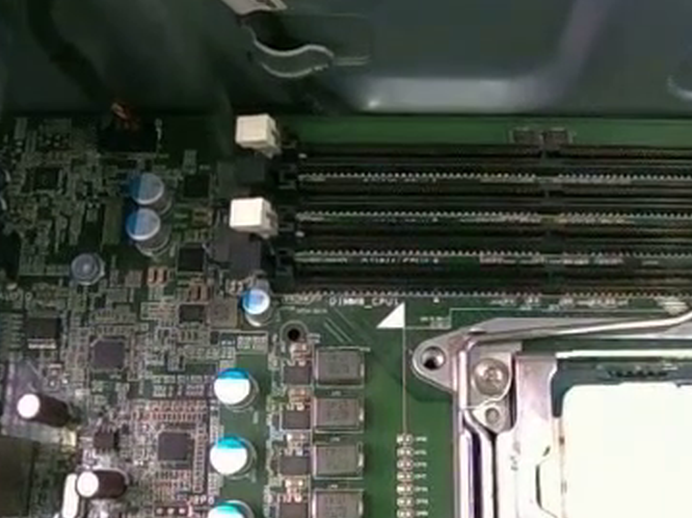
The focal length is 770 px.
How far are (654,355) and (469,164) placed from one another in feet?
0.208

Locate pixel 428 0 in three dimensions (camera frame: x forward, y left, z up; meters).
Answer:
(0.162, -0.017, 0.054)

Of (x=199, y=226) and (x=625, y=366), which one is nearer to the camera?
(x=625, y=366)

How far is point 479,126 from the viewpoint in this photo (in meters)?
0.196

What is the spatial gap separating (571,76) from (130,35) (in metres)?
0.101

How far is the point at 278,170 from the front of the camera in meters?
0.180

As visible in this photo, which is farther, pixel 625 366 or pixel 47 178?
pixel 47 178

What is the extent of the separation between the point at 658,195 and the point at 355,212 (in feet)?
0.245

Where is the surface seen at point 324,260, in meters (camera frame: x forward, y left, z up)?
(0.185, 0.005, -0.001)

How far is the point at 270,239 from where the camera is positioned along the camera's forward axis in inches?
7.02

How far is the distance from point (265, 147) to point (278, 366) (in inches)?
2.01

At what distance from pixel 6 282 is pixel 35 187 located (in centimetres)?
2.5

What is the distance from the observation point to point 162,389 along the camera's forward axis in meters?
0.179

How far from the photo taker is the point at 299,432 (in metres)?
0.174

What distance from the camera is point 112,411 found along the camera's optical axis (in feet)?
0.583

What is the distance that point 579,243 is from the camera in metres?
0.183

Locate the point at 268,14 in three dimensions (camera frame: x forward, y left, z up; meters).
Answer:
(0.166, 0.016, 0.052)

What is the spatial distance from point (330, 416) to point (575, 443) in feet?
0.179

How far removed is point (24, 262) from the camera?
190mm

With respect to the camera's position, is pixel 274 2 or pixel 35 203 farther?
pixel 35 203

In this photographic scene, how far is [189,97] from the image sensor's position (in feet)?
0.641
